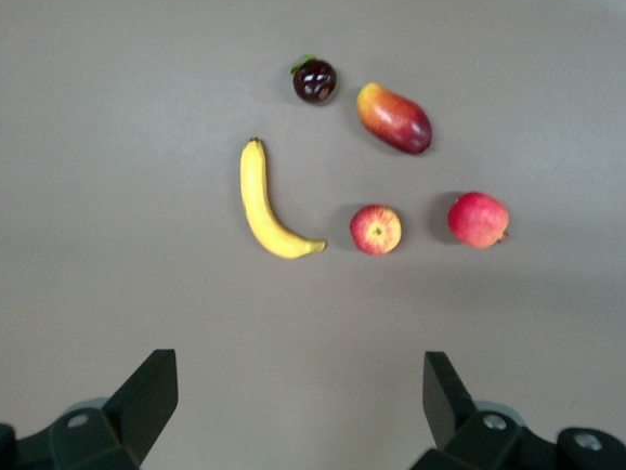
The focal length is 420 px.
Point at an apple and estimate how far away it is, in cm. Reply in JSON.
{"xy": [374, 225], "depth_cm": 57.6}
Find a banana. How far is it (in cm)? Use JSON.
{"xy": [281, 242], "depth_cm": 61.4}
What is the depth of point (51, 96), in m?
0.641
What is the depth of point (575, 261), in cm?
62.5
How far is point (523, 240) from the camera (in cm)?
62.7
